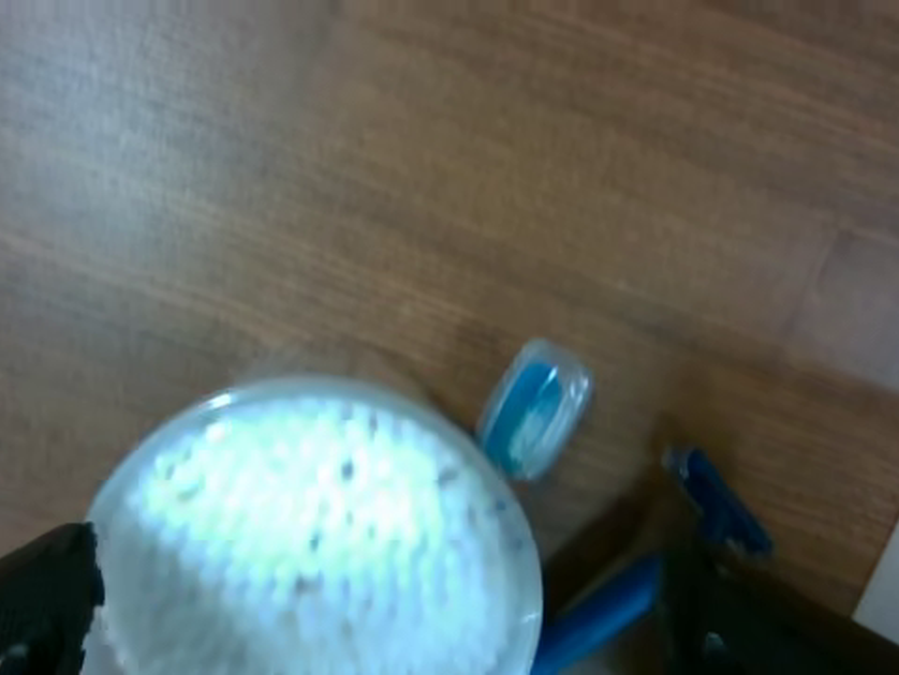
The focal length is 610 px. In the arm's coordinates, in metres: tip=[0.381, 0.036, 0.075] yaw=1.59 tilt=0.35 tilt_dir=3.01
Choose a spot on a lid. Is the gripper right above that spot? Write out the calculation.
Lid: at (323, 525)
Spot straight below the gripper: (361, 420)
Offset right in the picture: about -0.009 m
Offset up in the picture: about 0.001 m
Picture right, in the arm's axes = (cos(yaw), sin(yaw)) = (cos(1.59), sin(1.59)) = (-0.019, 1.000)
Picture up, in the arm's axes = (-sin(yaw), cos(yaw)) = (-1.000, -0.019)
Move = offset right * picture right + offset up * picture up = -0.009 * (-0.019, 1.000) + 0.001 * (-1.000, -0.019) = (-0.001, -0.009) m
New position = tip + move = (0.381, 0.036) + (-0.001, -0.009) = (0.380, 0.027) m
Length of the move = sqrt((-0.001)^2 + (-0.009)^2) = 0.009 m
Lined up (within 0.02 m)? 0.009 < 0.02, so yes
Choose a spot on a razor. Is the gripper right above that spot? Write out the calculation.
Razor: at (716, 497)
Spot straight below the gripper: (361, 420)
Offset right in the picture: about 0.108 m
Offset up in the picture: about -0.023 m
Picture right, in the arm's axes = (cos(yaw), sin(yaw)) = (cos(1.59), sin(1.59)) = (-0.019, 1.000)
Picture up, in the arm's axes = (-sin(yaw), cos(yaw)) = (-1.000, -0.019)
Move = offset right * picture right + offset up * picture up = 0.108 * (-0.019, 1.000) + (-0.023) * (-1.000, -0.019) = (0.021, 0.108) m
New position = tip + move = (0.381, 0.036) + (0.021, 0.108) = (0.402, 0.144) m
Length of the move = sqrt(0.021^2 + 0.108^2) = 0.110 m
Lined up (within 0.02 m)? 0.110 >= 0.02, so no
